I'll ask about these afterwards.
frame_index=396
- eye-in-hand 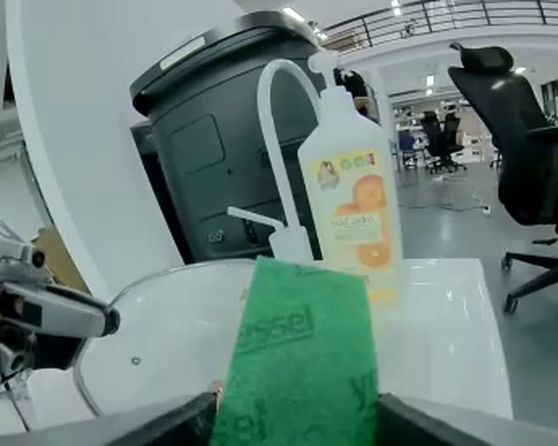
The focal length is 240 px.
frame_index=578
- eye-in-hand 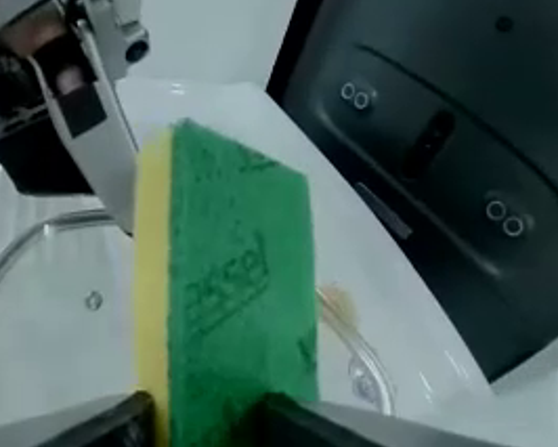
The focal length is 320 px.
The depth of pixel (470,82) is 31.9 cm.
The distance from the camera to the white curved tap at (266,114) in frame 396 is 30.3 cm.
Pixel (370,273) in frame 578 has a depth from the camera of 25.9 cm.
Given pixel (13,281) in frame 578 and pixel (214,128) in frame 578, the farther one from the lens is pixel (214,128) in frame 578.
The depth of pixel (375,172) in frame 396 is 23.9 cm.
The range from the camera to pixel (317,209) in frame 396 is 28.0 cm.
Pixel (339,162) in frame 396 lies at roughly 24.9 cm from the camera.
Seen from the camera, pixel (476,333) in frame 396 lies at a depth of 18.4 cm.
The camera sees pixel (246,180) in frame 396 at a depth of 63.2 cm.
